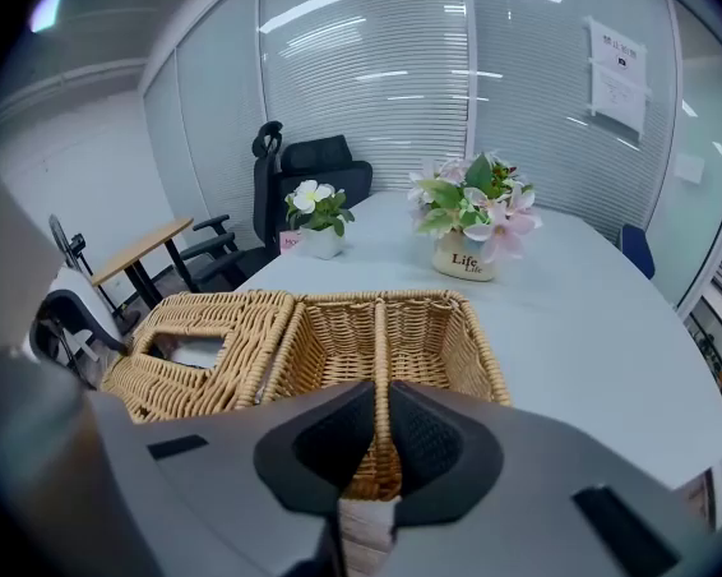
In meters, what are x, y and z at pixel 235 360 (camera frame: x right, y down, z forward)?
(-0.080, 0.045, 0.109)

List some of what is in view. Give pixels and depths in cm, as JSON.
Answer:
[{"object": "box", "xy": [434, 332], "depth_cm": 15.5}]

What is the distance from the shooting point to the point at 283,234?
78.0cm

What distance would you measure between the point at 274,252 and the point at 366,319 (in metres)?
0.978

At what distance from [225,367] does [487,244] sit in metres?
0.264

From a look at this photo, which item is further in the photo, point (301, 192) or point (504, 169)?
point (301, 192)

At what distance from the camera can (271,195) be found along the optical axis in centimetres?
82.9

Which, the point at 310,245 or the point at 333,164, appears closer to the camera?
the point at 310,245

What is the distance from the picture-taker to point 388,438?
95mm

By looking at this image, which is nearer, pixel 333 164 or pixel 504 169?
pixel 504 169

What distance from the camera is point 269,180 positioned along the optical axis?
78.7 cm

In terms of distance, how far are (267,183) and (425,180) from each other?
2.739 ft

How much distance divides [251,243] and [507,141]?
1910 millimetres

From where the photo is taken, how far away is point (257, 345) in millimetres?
118

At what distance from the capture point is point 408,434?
0.084m

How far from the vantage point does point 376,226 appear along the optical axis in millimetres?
511

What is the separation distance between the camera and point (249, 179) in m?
1.208

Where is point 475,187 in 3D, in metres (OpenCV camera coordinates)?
(0.143, -0.131, 0.204)
